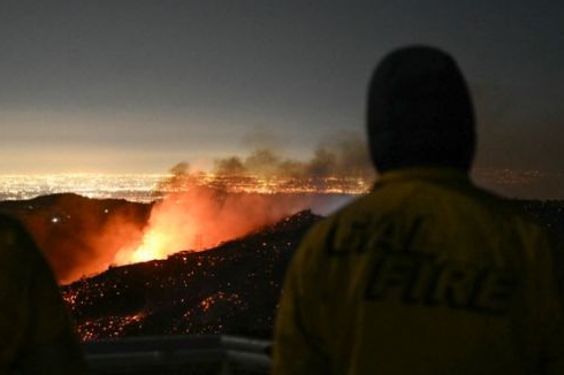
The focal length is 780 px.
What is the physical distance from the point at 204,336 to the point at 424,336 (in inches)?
90.2

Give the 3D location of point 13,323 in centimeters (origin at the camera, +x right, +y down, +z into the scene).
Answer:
(-77, 39, 215)

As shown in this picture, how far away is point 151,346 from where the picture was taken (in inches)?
157

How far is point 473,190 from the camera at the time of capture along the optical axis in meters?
2.18

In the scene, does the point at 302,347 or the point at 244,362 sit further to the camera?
the point at 244,362

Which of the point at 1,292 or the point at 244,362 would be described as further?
the point at 244,362

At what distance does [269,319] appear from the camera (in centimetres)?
3843

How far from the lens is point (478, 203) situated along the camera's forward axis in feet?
6.96

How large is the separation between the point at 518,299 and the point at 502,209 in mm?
250

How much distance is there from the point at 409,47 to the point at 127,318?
43.8 meters

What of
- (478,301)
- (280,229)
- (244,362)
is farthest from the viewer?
(280,229)

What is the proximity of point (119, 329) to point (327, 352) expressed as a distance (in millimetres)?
39903

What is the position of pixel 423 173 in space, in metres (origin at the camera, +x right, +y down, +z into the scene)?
(0.37, -0.04, 2.16)

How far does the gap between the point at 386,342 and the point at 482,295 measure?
10.5 inches

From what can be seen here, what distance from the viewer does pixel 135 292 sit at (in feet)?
168

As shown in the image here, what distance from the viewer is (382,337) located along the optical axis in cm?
202

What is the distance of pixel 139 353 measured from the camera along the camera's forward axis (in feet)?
12.7

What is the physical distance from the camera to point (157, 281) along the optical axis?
172 ft

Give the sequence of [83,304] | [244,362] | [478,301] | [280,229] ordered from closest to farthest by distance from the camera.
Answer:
1. [478,301]
2. [244,362]
3. [83,304]
4. [280,229]

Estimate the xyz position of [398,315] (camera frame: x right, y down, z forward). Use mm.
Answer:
(296, 328, 2019)

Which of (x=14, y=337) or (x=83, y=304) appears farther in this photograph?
(x=83, y=304)

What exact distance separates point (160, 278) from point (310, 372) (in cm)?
5151

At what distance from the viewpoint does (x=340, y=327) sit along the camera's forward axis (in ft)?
6.85
